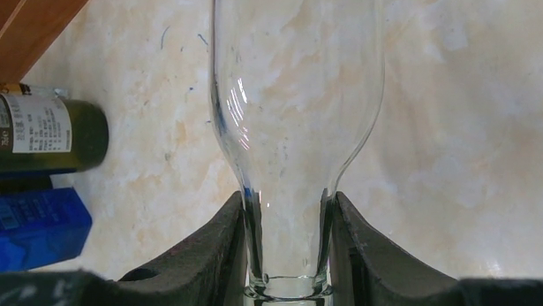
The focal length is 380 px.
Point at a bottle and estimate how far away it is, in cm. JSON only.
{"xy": [1, 135], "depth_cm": 30.2}
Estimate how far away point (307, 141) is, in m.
0.107
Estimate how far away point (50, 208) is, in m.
0.387
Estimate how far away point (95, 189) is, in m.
0.398
